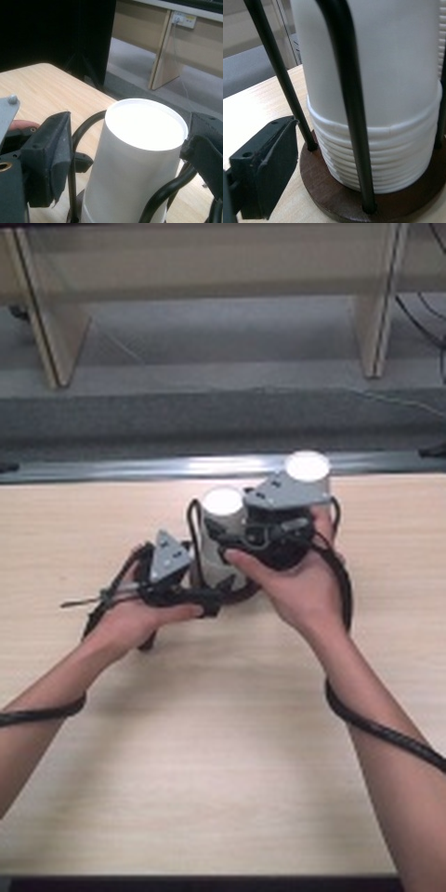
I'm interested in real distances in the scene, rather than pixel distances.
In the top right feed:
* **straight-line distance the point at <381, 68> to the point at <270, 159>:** 5.1 cm
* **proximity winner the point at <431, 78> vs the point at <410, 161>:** the point at <431, 78>
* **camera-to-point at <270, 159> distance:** 7.4 cm
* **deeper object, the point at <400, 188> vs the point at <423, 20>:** the point at <400, 188>
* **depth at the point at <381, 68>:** 7.3 cm
